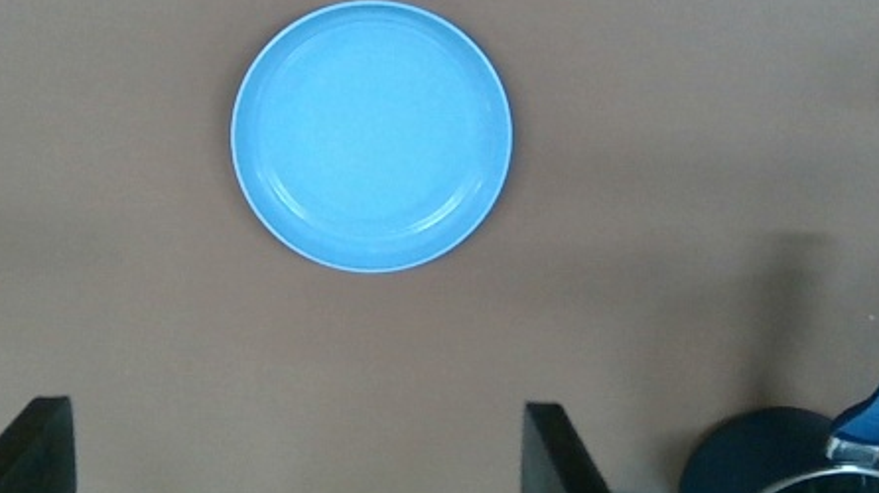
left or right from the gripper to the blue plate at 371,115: right
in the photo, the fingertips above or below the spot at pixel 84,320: below
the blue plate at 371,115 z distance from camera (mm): 559
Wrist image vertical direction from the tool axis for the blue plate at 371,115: up
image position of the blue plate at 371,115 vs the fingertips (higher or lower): higher
